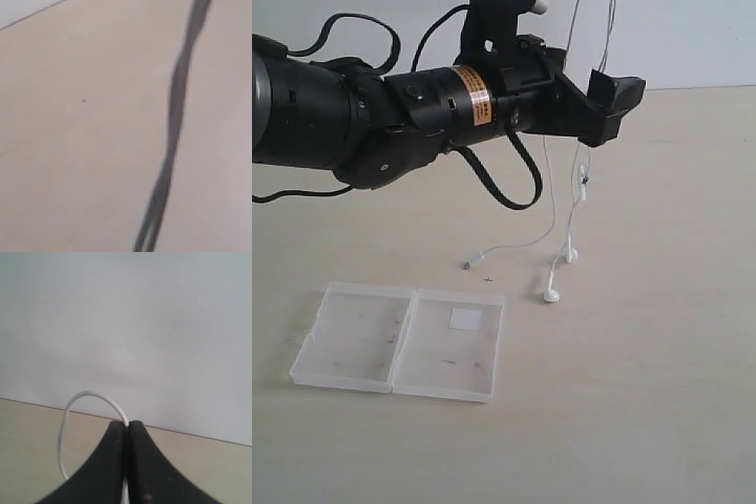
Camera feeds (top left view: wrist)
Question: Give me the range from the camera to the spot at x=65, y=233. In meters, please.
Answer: 0.382 m

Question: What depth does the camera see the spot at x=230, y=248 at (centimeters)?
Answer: 39.3 cm

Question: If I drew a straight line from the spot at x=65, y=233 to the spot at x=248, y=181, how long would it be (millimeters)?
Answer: 154 mm

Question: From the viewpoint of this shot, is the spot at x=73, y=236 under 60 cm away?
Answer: yes

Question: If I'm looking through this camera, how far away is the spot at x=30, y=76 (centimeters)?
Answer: 51.5 cm

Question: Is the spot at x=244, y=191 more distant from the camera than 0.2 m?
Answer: yes

